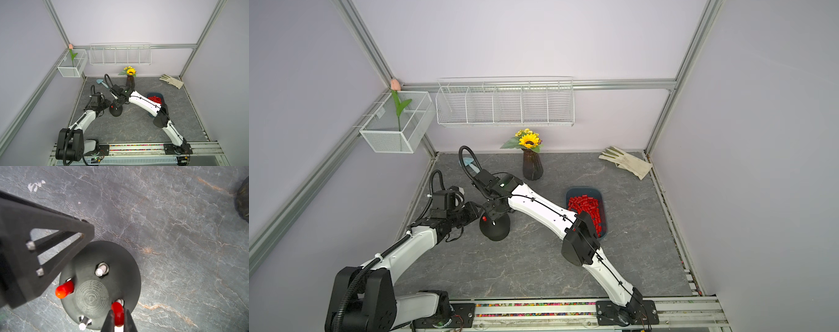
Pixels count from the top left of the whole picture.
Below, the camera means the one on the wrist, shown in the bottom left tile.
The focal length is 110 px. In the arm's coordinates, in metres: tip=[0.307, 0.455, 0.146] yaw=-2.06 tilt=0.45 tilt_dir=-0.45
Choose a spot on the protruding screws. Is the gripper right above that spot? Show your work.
Protruding screws: pixel (101, 270)
Spot straight below the gripper: (118, 317)
Error right in the image ~ -0.020 m
Error up in the image ~ 0.036 m
Image right, in the arm's axes = (cos(yaw), sin(yaw)) = (cos(-2.06), sin(-2.06)) = (-0.470, -0.883)
Image up, in the arm's axes = (-sin(yaw), cos(yaw)) = (0.883, -0.470)
Move = error right * image right + error up * image up = -0.020 * (-0.470, -0.883) + 0.036 * (0.883, -0.470) = (0.041, 0.001) m
Target = tip + move = (0.307, 0.455) + (0.041, 0.001) = (0.348, 0.456) m
Length of the move = sqrt(0.041**2 + 0.001**2) = 0.041 m
Lined up (within 0.02 m)? 0.041 >= 0.02, so no
